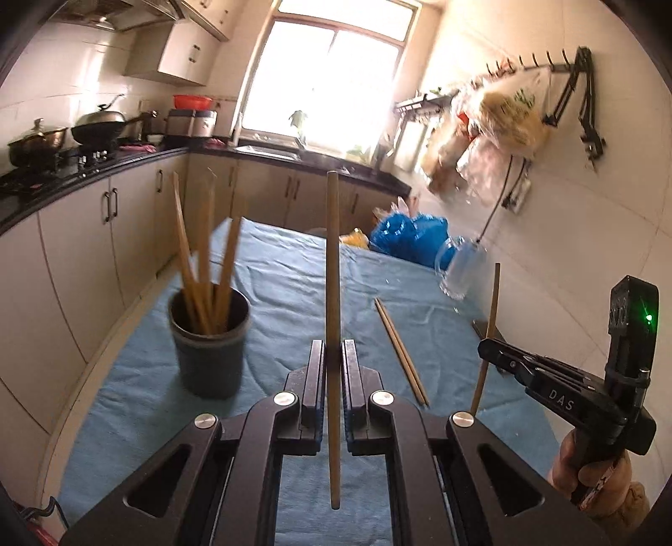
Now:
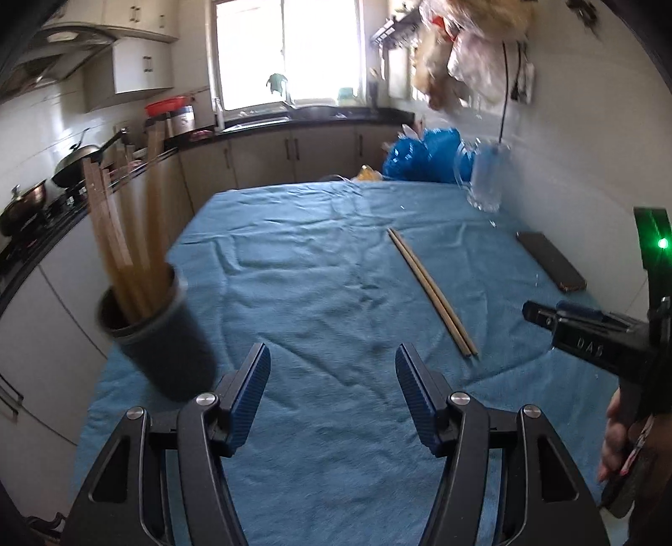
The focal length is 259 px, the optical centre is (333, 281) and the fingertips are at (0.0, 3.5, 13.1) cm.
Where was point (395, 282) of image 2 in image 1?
[376, 342]
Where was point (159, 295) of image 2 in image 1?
[221, 314]
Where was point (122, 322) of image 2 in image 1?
[190, 327]
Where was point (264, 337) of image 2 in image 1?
[279, 362]
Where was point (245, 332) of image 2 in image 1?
[264, 355]
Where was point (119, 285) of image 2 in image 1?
[188, 295]
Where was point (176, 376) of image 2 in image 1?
[217, 382]
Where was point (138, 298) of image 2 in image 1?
[201, 311]
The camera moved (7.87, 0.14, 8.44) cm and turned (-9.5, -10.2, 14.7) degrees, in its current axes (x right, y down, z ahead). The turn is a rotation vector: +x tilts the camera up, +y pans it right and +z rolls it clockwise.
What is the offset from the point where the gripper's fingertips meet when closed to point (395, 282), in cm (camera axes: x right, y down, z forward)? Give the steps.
In image 1: (376, 342)
Lens distortion: small
Corrected for the turn = (376, 342) rotated by (9.5, 10.2, -14.7) degrees = (433, 281)
Disparity in x = 433 - 395 = 38 px
Pixels from centre = 433 - 333 = 100 px
Depth = (focal length * move right - pixels from centre * move ahead) / disparity = (259 * 7.87 - 100 * 8.44) / 38 = (2038.33 - 844) / 38 = 1194.33 / 38 = 31.4 cm
Right of the camera = (x - centre x) * depth / focal length = (395 - 333) * 31.4 / 259 = 7.5 cm
Down from the camera = (y - centre y) * depth / focal length = (282 - 281) * 31.4 / 259 = 0.1 cm
From the fingertips = (right, down, depth) - fingertips = (7.5, 0.1, 31.4) - (0.0, 3.5, 13.1) = (7.5, -3.4, 18.3) cm
Is that point where the fingertips would close? no
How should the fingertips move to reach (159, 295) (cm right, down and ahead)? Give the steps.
In image 1: (221, 314)
Lens distortion: too large to triangulate
Depth: about 17.2 cm
Right of the camera: about -13.9 cm
Down from the camera: about 1.1 cm
From the fingertips = (right, down, depth) - fingertips = (-13.9, 1.1, 17.2) - (0.0, 3.5, 13.1) = (-13.9, -2.4, 4.1) cm
Is that point where the fingertips would close? no
